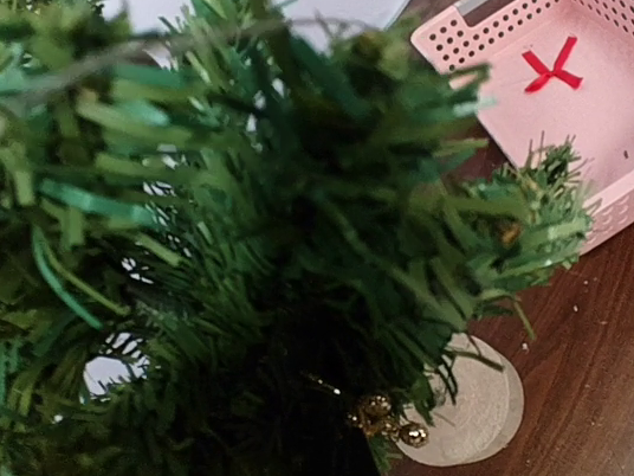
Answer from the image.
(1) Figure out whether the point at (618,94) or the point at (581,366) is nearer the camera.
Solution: That would be the point at (581,366).
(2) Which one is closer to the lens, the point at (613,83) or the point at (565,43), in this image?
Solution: The point at (613,83), it seems.
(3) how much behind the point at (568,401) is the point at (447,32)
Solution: Looks like 6.3 in.
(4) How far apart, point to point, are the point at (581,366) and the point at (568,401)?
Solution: 1.1 in
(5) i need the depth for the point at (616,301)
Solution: About 9.0 in.
